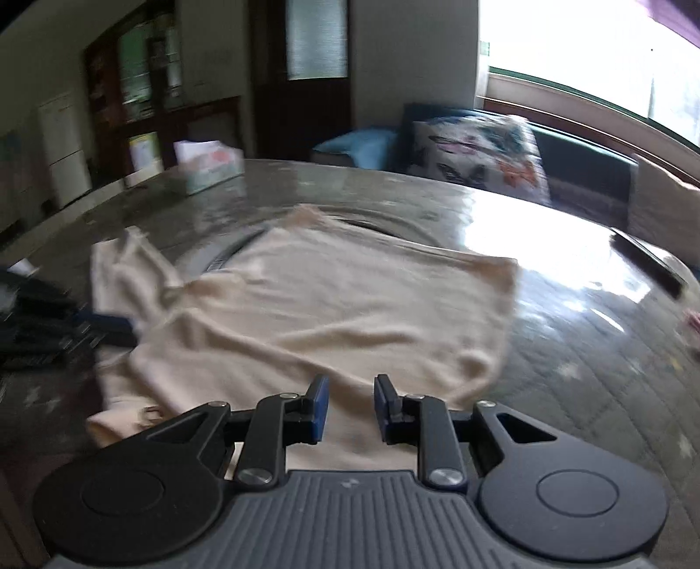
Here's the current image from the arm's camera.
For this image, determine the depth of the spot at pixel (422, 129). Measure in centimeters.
Maybe 145.5 cm.

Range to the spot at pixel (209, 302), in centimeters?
Its depth is about 28.0 cm.

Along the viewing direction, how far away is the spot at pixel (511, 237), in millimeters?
388 mm or so.

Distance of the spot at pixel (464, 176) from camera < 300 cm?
Yes

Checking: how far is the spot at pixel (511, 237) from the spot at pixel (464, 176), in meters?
About 1.098 m.

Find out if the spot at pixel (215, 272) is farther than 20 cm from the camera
Yes

